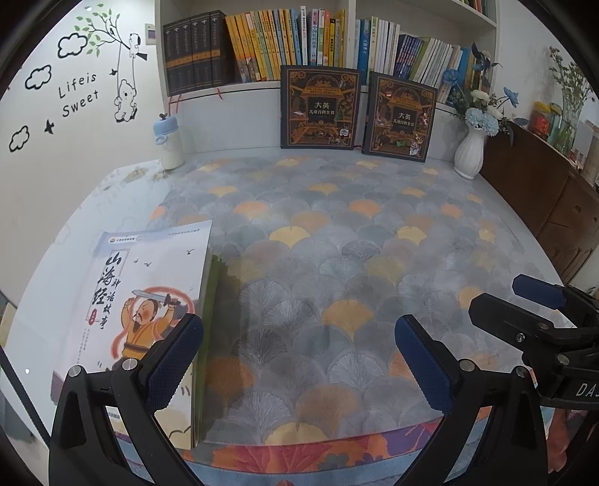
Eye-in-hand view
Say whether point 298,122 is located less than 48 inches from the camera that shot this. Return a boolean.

True

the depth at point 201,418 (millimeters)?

155 millimeters

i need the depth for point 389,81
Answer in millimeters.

429 millimeters

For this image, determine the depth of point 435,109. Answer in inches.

19.5 inches

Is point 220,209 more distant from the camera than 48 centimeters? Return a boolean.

False

